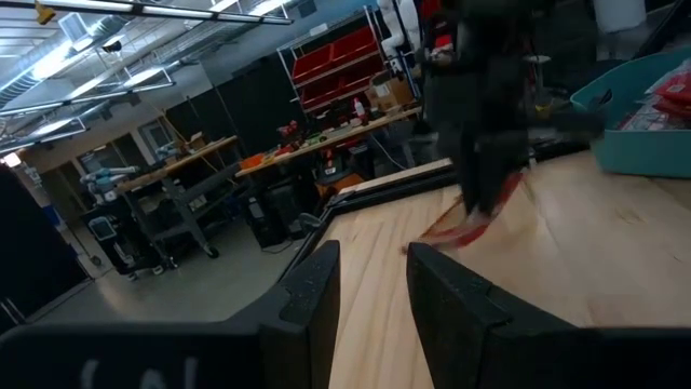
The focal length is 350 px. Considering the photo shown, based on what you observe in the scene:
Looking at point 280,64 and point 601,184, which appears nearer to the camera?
point 601,184

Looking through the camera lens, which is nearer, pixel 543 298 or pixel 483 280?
pixel 483 280

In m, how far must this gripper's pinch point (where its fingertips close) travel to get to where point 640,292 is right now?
0.321

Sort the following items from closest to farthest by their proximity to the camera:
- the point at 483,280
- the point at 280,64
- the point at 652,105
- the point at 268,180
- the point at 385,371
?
the point at 483,280 → the point at 385,371 → the point at 652,105 → the point at 268,180 → the point at 280,64

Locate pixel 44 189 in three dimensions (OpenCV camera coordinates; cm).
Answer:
(-397.2, -10.4, 453.2)

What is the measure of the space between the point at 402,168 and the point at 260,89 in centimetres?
224.9

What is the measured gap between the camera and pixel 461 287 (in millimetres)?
72

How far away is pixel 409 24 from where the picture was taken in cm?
235.4

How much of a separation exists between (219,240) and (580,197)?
397.5 centimetres

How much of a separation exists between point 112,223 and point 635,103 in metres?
4.138

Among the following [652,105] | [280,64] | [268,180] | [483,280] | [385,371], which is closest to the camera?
[483,280]

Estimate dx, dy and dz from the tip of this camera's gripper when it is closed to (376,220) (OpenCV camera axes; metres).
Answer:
(0.045, 0.026, 0.564)

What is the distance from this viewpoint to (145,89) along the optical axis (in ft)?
16.207

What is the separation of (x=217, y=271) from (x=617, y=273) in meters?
3.222

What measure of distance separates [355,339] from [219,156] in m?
4.062

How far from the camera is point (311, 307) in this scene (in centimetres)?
6.4

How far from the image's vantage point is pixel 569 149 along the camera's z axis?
62.0 centimetres

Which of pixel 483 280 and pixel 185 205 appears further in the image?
pixel 185 205

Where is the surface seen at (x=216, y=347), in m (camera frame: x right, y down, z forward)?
(-0.013, 0.015, 0.034)

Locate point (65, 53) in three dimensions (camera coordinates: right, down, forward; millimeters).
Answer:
(-3365, -1716, 4119)

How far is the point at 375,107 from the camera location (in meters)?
3.094

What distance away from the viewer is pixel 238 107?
454.4 centimetres

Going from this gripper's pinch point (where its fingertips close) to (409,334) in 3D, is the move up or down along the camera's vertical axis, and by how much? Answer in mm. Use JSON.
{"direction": "down", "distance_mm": 123}

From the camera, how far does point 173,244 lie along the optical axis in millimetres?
3759

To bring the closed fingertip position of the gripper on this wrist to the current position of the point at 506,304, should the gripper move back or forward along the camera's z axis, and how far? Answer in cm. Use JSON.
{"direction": "back", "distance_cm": 4.5}

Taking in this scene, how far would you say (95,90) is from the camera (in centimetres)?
475.0

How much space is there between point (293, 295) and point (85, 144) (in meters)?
6.118
